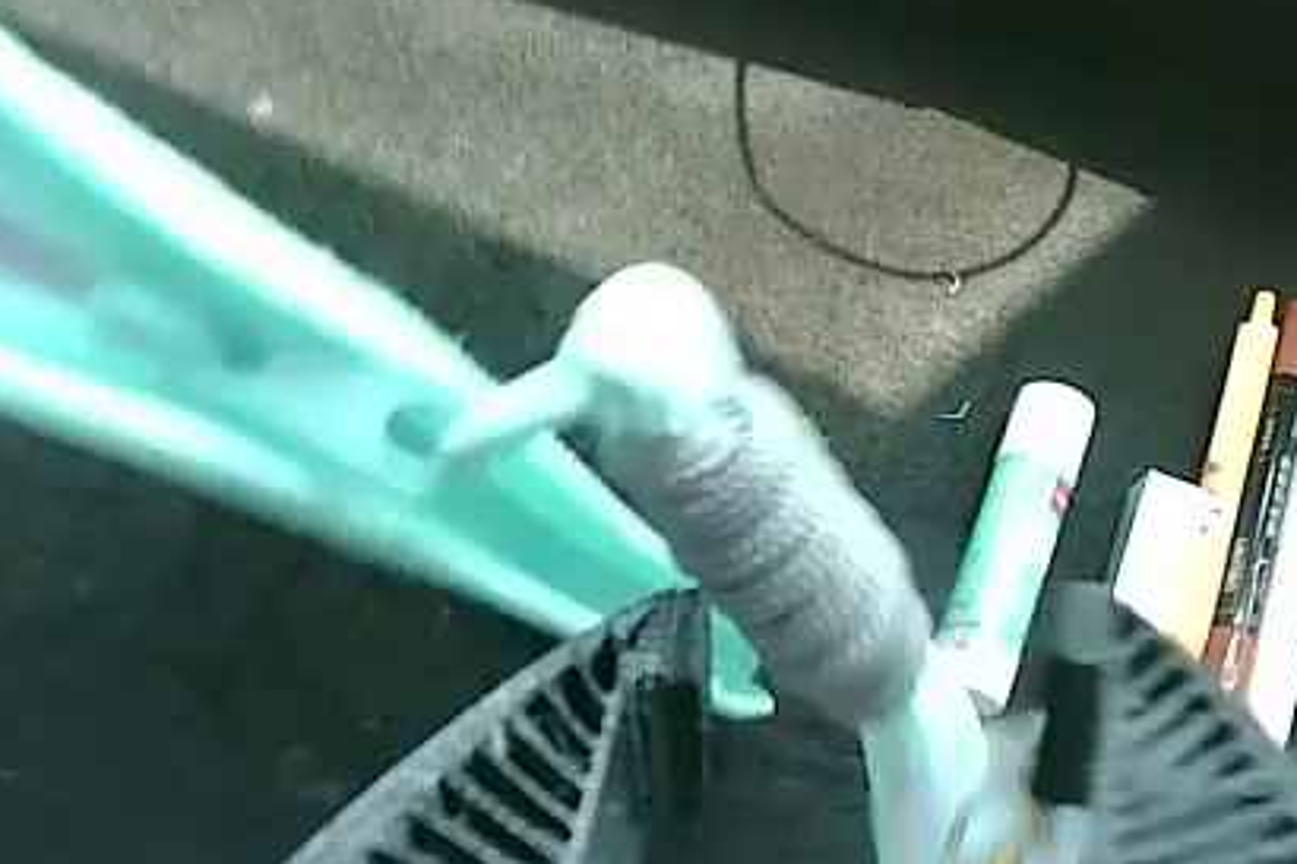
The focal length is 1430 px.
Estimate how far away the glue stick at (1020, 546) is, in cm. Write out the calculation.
True size: about 2.0 cm
Edges: (972, 531), (1050, 556)
Size in the image = sqrt((1050 - 972)^2 + (556 - 531)^2) = 82 px
Distance = focal length * true size / size in the image = 1430 * 2.0 / 82 = 34.9 cm
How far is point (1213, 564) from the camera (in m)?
0.36
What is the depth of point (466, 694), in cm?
33.9
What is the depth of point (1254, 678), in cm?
35.1
